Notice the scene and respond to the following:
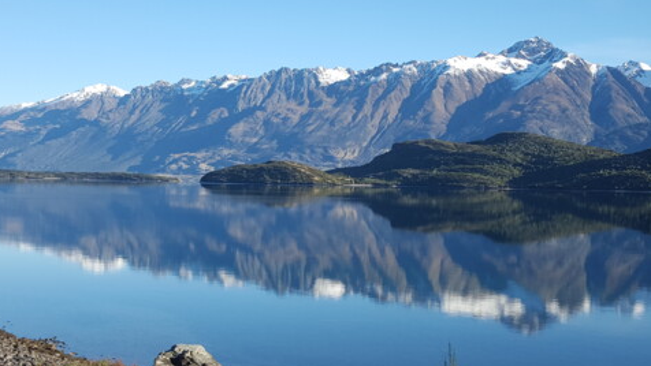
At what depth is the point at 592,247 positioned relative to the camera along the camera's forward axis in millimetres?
70798

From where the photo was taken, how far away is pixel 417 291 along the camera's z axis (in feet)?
156

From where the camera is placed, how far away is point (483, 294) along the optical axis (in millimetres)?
46114

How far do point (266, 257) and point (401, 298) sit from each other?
933 inches

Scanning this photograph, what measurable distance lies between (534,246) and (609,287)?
2432 centimetres

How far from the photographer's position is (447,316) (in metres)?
39.4

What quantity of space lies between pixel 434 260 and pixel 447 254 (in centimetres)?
429

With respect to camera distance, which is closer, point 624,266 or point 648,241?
point 624,266

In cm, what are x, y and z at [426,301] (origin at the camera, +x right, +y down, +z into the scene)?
(598, 702, 4411)

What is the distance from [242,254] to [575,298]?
33.3 m

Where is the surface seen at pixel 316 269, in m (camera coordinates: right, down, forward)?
(-0.59, 6.76, 58.51)

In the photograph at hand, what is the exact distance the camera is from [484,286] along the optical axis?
49.5 meters

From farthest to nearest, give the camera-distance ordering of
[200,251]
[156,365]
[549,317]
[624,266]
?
[200,251]
[624,266]
[549,317]
[156,365]

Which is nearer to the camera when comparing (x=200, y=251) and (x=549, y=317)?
(x=549, y=317)

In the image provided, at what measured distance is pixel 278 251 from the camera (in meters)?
70.7

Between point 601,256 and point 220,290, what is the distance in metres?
34.5

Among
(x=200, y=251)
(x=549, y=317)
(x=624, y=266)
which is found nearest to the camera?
(x=549, y=317)

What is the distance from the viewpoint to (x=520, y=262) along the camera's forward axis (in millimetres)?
61074

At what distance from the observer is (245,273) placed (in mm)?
57234

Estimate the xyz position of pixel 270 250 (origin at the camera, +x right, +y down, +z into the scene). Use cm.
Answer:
(-510, 645, 7197)

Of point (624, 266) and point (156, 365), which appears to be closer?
point (156, 365)

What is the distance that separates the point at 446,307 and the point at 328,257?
25.3 meters

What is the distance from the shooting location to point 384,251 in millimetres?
69933
